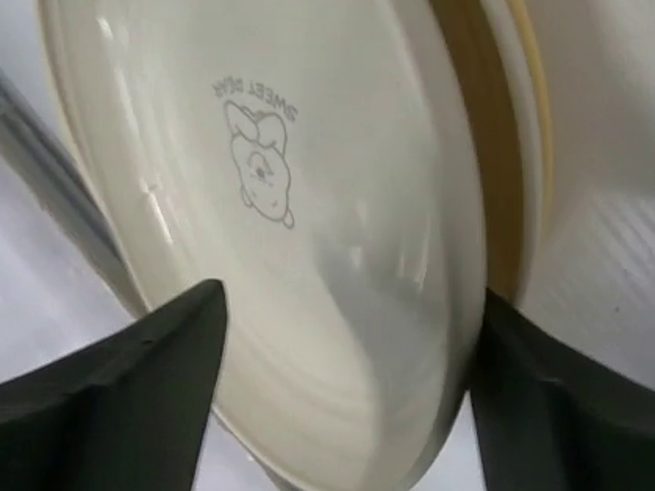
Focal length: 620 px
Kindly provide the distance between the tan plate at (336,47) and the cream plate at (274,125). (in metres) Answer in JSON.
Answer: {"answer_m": 0.040}
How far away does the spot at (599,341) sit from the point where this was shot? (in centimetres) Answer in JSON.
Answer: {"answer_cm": 17.7}
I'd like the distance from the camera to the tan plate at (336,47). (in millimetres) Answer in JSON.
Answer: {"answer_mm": 149}
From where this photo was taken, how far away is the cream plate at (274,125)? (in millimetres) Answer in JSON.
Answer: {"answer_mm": 182}
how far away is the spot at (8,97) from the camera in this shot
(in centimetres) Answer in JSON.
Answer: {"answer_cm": 32.8}
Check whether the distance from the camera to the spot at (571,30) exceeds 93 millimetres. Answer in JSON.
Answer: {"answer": true}
